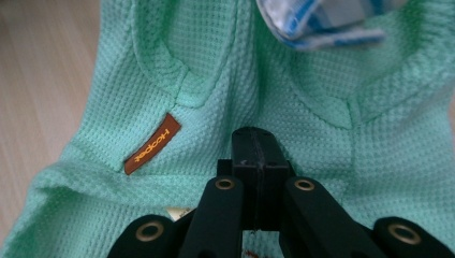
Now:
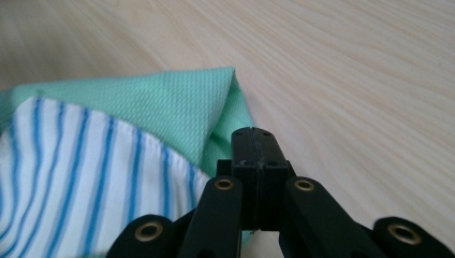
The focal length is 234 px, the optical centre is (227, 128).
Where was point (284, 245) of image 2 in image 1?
on the gripper
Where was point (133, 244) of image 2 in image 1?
on the gripper
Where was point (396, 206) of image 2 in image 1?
out of view
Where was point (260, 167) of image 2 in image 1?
on the gripper
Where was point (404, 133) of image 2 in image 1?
out of view
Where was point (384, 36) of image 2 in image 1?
out of view
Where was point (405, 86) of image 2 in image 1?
out of view
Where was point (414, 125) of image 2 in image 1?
out of view
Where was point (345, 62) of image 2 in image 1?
out of view
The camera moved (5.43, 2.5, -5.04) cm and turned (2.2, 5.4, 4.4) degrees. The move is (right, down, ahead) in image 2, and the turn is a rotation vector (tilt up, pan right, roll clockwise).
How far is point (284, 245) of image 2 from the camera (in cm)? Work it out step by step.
In image 1: it moves with the camera, so can't triangulate
Depth ≈ 7.1 cm
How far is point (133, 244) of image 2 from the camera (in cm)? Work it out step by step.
In image 1: it moves with the camera, so can't triangulate
Depth ≈ 5.2 cm
